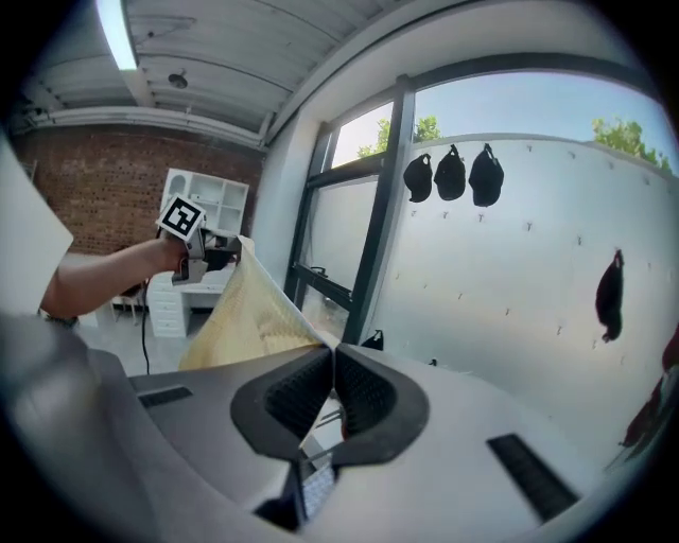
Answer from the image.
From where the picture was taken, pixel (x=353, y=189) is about 1.014m away.
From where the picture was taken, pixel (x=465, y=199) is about 0.532m away.
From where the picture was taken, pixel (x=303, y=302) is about 1.549m away.
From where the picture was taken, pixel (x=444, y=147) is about 0.582m away.
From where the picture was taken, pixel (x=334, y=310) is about 1.135m away.
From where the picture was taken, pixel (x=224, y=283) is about 1.568m away.
